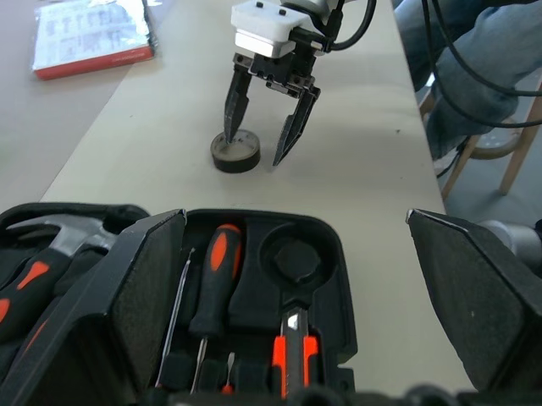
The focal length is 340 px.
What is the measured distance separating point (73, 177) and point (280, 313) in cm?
22.1

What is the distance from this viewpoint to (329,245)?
237 millimetres

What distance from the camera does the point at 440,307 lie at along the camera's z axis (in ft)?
0.277

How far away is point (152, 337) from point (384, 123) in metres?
0.332

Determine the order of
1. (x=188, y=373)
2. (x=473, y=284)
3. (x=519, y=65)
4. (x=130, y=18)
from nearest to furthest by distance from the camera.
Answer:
1. (x=473, y=284)
2. (x=188, y=373)
3. (x=130, y=18)
4. (x=519, y=65)

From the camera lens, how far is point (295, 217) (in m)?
0.247

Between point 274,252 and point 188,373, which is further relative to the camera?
point 274,252

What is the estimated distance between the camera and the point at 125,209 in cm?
24.6

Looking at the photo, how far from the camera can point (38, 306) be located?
0.206 m

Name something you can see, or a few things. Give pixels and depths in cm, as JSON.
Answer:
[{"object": "utility knife", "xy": [292, 350], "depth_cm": 19.6}]

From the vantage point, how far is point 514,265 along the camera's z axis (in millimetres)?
66

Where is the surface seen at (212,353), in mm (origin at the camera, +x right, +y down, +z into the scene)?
(-35, 91, 200)

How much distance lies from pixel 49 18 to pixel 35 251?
1.281ft

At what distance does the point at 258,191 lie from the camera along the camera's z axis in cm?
29.0

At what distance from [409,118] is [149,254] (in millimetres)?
348

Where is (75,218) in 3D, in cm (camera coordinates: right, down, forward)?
(-14.3, 1.2, 24.3)

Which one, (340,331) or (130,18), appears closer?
(340,331)

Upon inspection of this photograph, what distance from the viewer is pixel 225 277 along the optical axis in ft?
0.727
